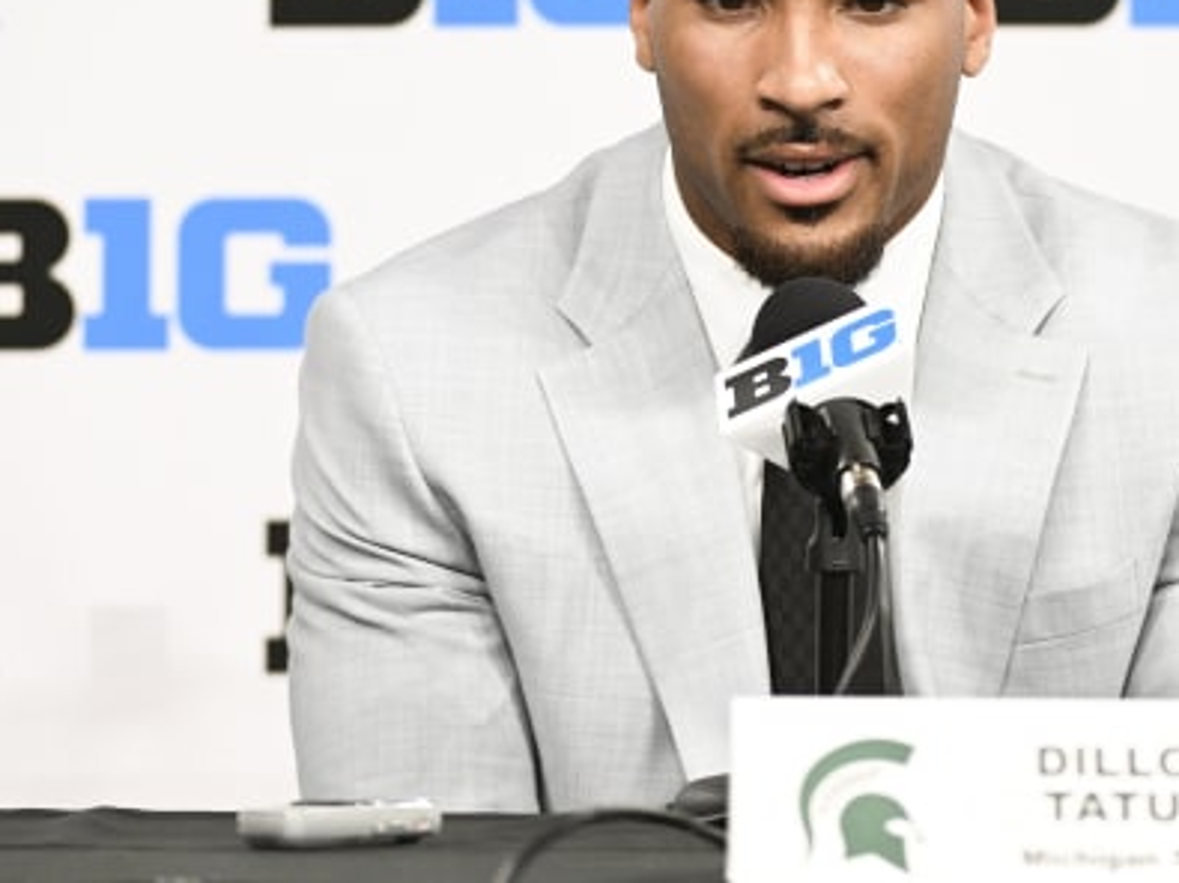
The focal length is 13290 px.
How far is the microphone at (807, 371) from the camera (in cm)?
473.4
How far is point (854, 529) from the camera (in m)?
4.72
